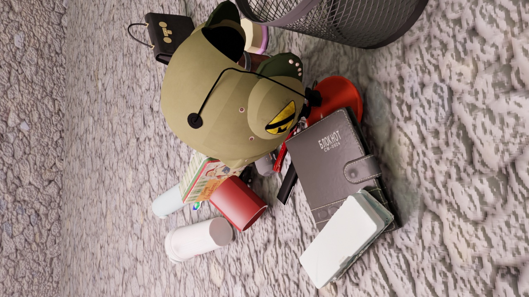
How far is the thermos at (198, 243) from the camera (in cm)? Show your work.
Opposite edges: (165, 250), (230, 225)
Physical size across the view: about 18.1 cm
Size in pixels = sqrt((230 - 165)^2 + (250 - 225)^2) = 70 px
Focal length: about 380 px
Distance = focal length * physical size / size in pixels = 380 * 18.1 / 70 = 98.3 cm
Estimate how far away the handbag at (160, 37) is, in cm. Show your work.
Opposite edges: (190, 17), (157, 61)
Physical size across the view: about 15.6 cm
Size in pixels = sqrt((190 - 157)^2 + (61 - 17)^2) = 55 px
Distance = focal length * physical size / size in pixels = 380 * 15.6 / 55 = 107.8 cm
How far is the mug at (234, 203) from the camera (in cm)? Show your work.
Opposite edges: (218, 186), (255, 221)
Physical size across the view: about 11.2 cm
Size in pixels = sqrt((255 - 218)^2 + (221 - 186)^2) = 51 px
Distance = focal length * physical size / size in pixels = 380 * 11.2 / 51 = 83.5 cm
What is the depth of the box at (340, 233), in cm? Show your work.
Opposite edges: (378, 201), (308, 276)
Physical size across the view: about 16.8 cm
Size in pixels = sqrt((378 - 308)^2 + (276 - 201)^2) = 103 px
Distance = focal length * physical size / size in pixels = 380 * 16.8 / 103 = 62.0 cm
